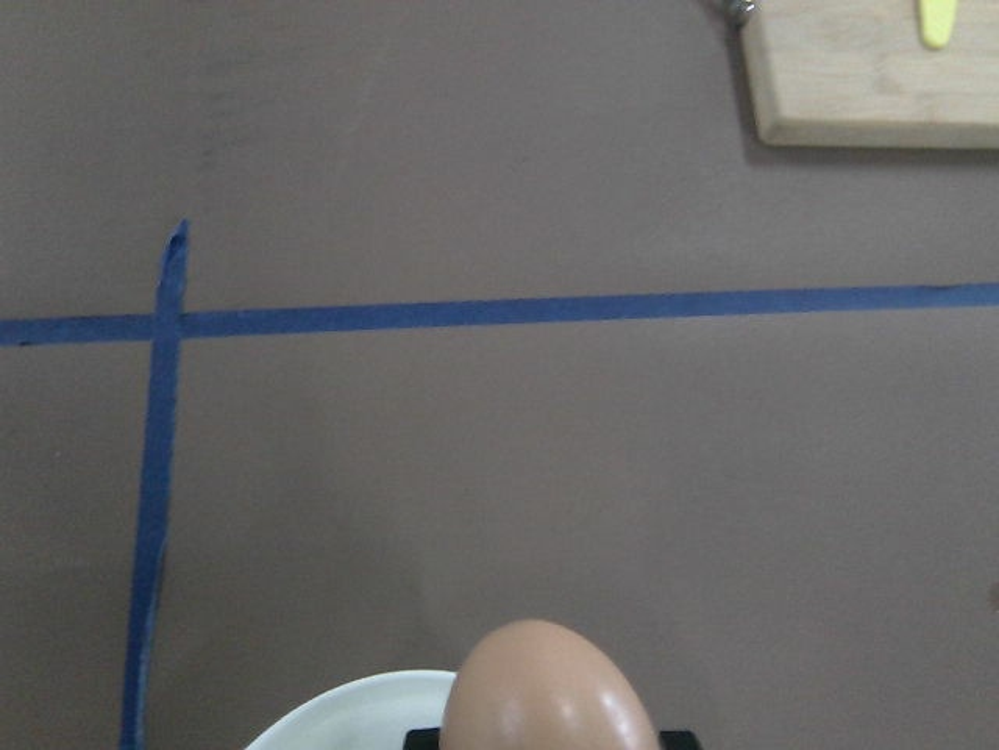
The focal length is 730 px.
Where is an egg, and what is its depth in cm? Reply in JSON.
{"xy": [536, 688], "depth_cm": 15.8}
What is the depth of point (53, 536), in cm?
23.9
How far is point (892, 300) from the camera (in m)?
0.296
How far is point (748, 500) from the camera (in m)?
0.266
